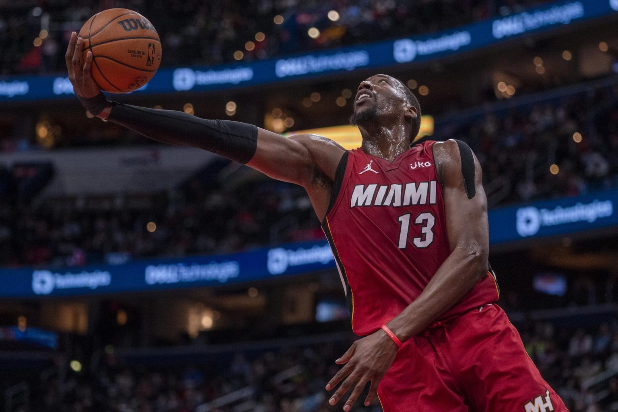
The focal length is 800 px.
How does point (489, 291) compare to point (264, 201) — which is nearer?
point (489, 291)

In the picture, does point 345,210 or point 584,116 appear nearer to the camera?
point 345,210

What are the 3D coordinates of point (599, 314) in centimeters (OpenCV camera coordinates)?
(580, 218, 1606)

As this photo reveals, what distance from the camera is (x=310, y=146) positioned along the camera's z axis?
376 cm

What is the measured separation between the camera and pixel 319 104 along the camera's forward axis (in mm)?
30906

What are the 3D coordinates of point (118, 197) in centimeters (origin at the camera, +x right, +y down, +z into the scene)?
(-696, -32, 2941)

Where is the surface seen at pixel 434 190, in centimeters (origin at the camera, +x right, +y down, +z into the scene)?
(55, -7, 351)

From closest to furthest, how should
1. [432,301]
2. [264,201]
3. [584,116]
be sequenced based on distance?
[432,301] → [584,116] → [264,201]

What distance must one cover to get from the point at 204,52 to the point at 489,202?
45.9 feet

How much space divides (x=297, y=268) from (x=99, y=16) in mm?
17497

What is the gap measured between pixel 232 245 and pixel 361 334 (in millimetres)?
19334

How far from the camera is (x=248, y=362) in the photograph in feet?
72.1

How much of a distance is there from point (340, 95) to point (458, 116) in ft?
21.5

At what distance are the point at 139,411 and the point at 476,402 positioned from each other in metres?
16.2

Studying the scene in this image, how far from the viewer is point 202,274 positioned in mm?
22656

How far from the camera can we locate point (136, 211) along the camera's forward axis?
25.9m

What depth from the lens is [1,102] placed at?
2858cm

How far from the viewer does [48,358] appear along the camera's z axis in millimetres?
22500

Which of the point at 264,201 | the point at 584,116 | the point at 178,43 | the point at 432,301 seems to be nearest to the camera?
the point at 432,301

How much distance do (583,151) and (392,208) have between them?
15.0 meters

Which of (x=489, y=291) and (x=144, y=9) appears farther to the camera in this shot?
(x=144, y=9)

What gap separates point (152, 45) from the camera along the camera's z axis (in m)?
3.94

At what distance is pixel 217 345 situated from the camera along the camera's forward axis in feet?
76.1
